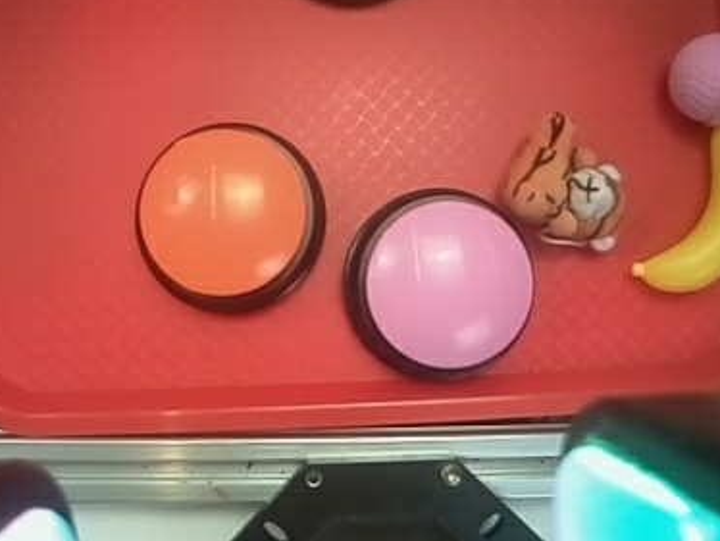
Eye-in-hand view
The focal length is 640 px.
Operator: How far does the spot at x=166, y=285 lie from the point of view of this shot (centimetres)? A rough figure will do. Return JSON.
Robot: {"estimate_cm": 29}
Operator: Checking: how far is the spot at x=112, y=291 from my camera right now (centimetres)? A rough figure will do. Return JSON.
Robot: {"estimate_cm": 30}
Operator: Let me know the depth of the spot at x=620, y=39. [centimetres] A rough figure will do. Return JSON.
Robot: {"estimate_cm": 32}
